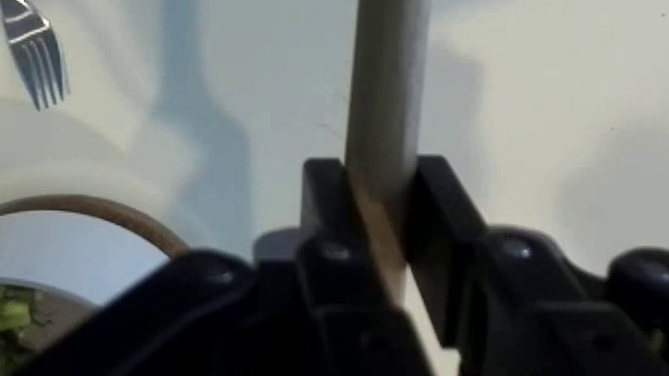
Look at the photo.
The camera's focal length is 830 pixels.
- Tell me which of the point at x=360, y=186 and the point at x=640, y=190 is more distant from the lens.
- The point at x=640, y=190
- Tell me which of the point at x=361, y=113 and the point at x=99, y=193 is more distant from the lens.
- The point at x=99, y=193
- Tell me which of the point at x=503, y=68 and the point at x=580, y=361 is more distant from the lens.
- The point at x=503, y=68
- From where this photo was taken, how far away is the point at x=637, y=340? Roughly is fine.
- 4 in
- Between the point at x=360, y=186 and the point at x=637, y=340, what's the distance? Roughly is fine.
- 3 in
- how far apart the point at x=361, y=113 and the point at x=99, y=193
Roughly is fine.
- 13 in
